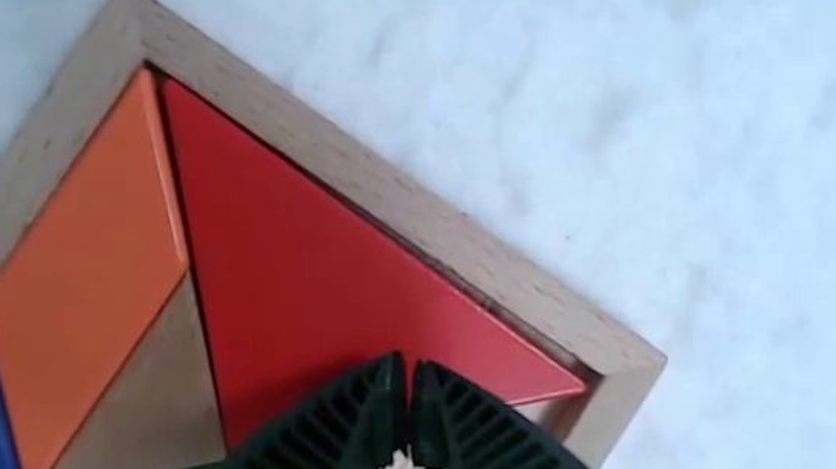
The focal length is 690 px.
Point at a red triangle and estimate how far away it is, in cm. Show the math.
Position in the image: (331, 294)
Opposite edges: (225, 434), (379, 228)
Span in the image = sqrt((379 - 225)^2 + (434 - 228)^2) = 257 px
True span ≈ 4.9 cm
Depth = focal length * true span / span in the image = 690 * 4.9 / 257 = 13.2 cm
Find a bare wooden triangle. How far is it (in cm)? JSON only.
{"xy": [143, 403], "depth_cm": 13.0}
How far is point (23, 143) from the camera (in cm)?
12.3
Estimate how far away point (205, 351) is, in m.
0.131
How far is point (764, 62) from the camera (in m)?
0.149
